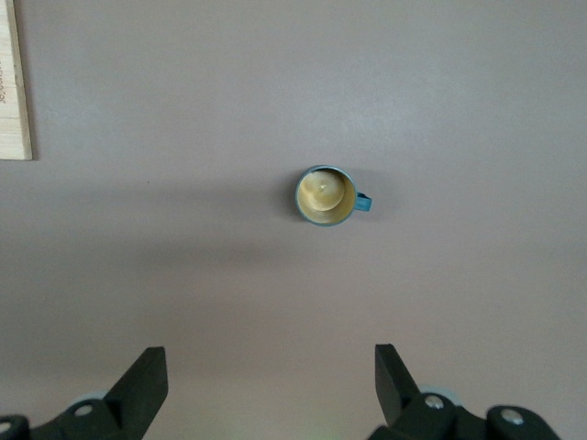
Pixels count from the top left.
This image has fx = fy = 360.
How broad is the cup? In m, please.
approximately 0.092 m
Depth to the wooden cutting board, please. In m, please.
approximately 0.539 m
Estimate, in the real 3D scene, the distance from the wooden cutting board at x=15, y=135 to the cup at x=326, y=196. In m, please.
approximately 0.489 m
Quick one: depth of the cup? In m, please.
approximately 0.562 m
